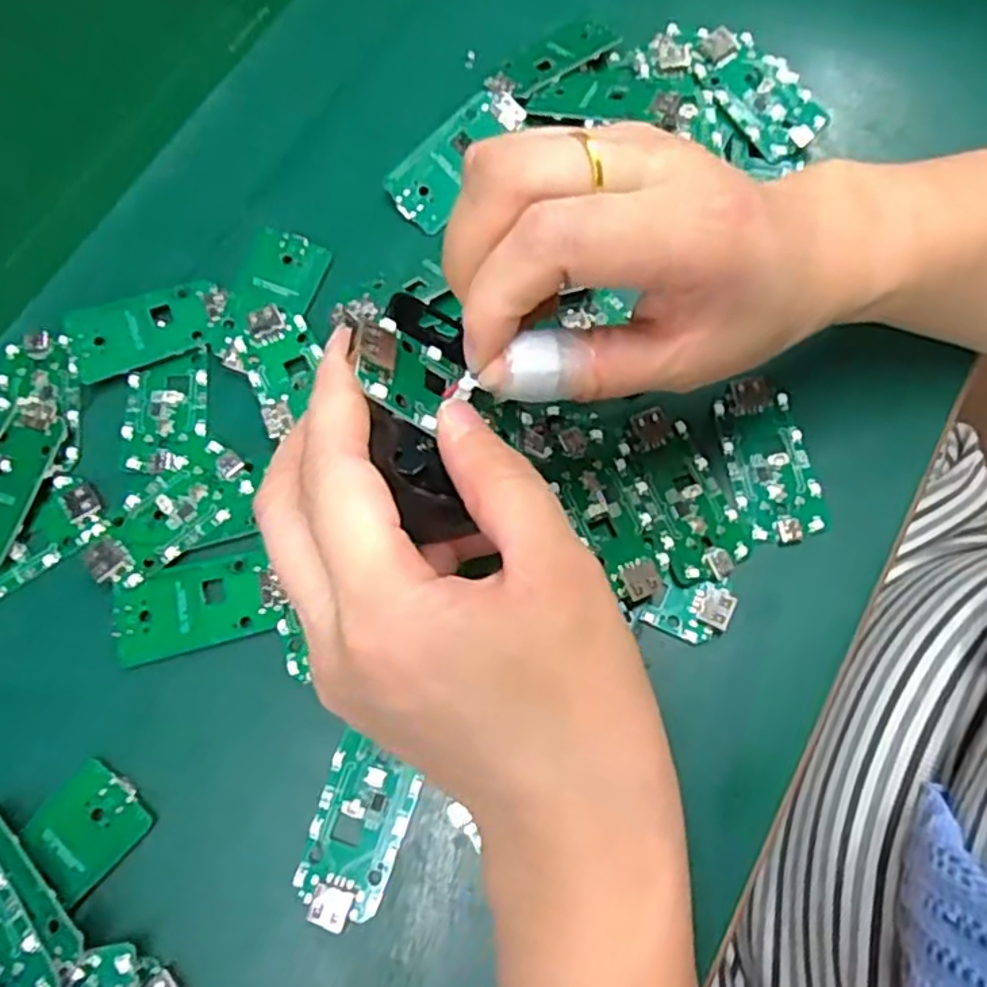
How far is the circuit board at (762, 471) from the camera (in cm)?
28.4
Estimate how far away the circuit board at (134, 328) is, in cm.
30.2
